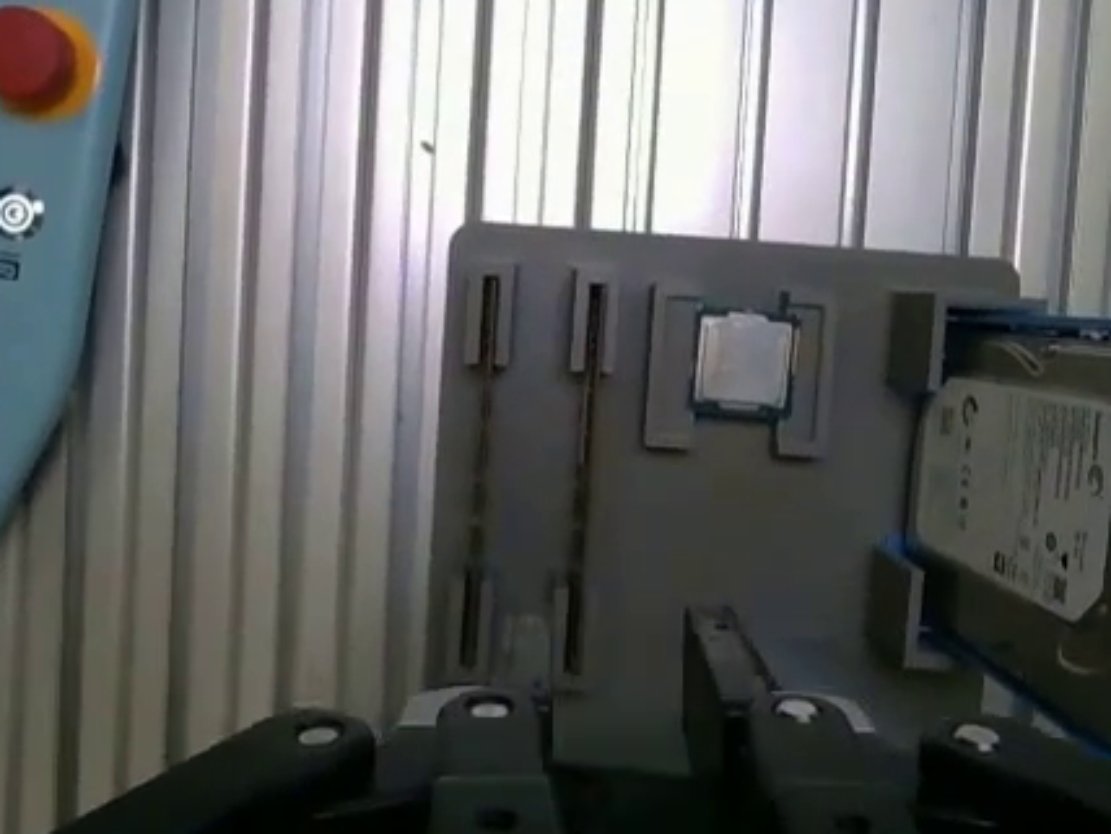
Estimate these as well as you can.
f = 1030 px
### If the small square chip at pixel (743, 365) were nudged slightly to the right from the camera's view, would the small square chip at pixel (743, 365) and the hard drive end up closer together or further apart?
Closer together

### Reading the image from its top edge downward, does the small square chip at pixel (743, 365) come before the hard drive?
Yes

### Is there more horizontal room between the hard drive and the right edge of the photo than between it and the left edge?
No

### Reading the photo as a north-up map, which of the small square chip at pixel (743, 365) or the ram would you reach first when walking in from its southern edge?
The ram

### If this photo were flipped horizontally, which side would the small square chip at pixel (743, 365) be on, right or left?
Left

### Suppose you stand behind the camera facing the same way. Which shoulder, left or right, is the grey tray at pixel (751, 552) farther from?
Left

